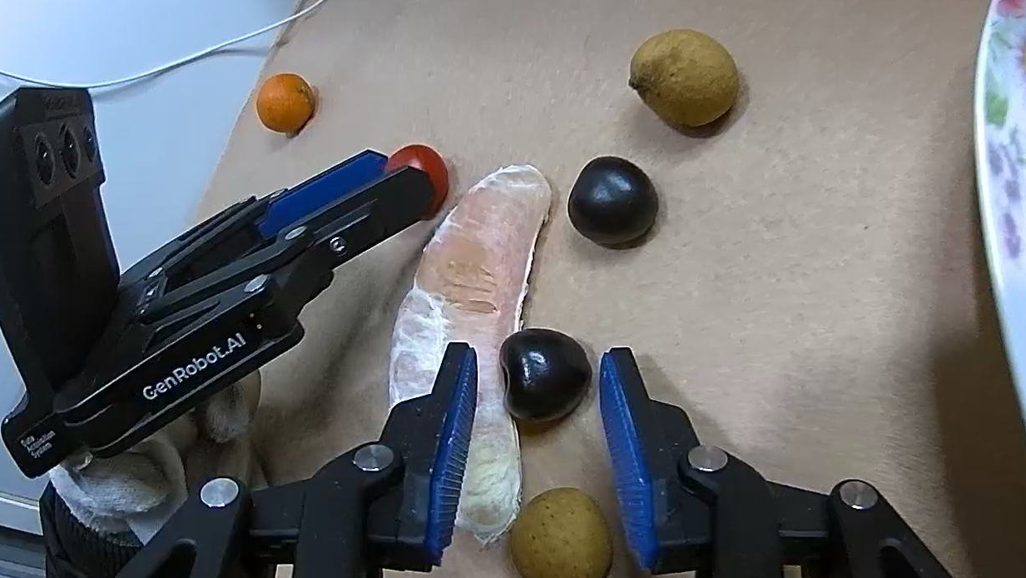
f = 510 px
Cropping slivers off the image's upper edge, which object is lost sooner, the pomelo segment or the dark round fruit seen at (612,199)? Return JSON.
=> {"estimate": "the dark round fruit"}
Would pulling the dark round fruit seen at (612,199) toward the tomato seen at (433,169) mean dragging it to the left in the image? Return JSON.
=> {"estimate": "yes"}
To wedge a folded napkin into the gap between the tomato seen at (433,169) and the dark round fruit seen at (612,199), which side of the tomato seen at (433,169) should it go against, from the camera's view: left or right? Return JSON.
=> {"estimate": "right"}
